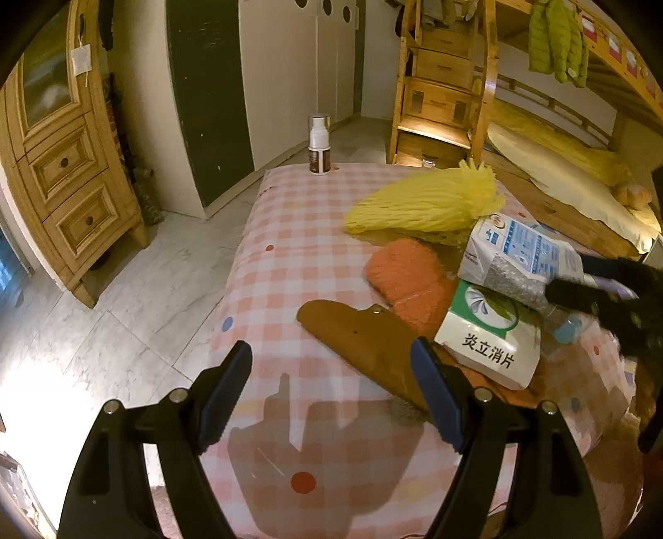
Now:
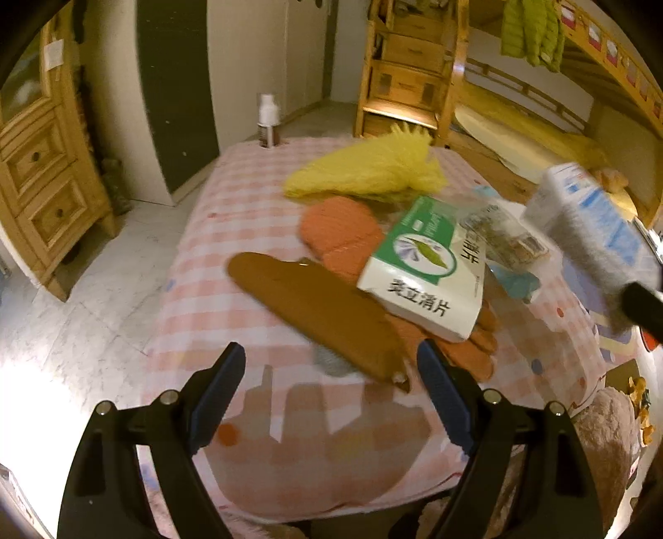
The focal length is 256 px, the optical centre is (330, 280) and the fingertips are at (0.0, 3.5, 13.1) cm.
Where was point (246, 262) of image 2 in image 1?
[319, 310]
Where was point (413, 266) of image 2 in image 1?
[483, 319]
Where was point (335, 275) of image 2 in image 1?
[406, 323]
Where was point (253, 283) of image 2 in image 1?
[327, 332]
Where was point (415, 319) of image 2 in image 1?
[484, 370]
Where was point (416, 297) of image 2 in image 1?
[487, 351]
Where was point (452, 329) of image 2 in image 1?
[515, 380]
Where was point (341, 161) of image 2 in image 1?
[403, 196]
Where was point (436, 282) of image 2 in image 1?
[504, 336]
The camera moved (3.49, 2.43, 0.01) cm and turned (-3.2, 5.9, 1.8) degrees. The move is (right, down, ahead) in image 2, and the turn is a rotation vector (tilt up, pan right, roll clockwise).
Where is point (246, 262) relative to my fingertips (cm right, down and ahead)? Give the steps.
Same point in image 1: (319, 310)
Lens distortion: too large to triangulate
Depth by eye ≈ 17.2 cm
Right of the camera ≈ -5.9 cm
Down from the camera ≈ -1.3 cm
Offset = (right, down, depth) - fingertips = (-5.9, -1.3, 17.2) - (0.0, 3.5, 13.1) = (-5.9, -4.8, 4.1) cm
Between the fingers? no
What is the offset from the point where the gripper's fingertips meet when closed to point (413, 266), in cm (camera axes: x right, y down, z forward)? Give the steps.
Same point in image 1: (483, 319)
Lens distortion: too large to triangulate
Depth by eye ≈ 16.1 cm
Right of the camera ≈ 5.4 cm
Down from the camera ≈ -0.9 cm
Offset = (right, down, depth) - fingertips = (5.4, -0.9, 16.1) - (0.0, 3.5, 13.1) = (5.4, -4.4, 3.0) cm
Between the fingers? no
